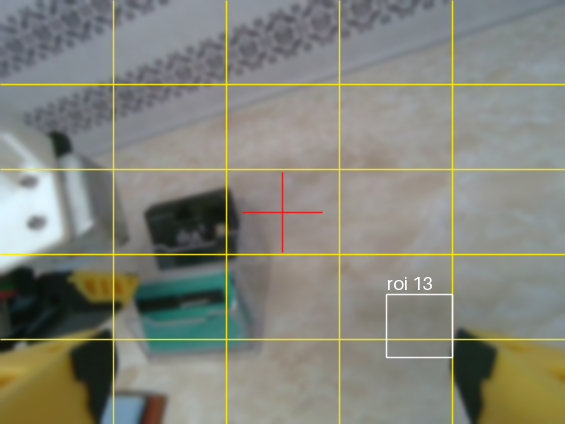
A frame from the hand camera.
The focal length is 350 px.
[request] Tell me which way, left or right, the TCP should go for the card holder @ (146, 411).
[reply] left
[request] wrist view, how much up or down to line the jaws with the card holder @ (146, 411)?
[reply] down by 17.8 centimetres
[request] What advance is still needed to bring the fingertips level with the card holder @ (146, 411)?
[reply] 10.5 centimetres
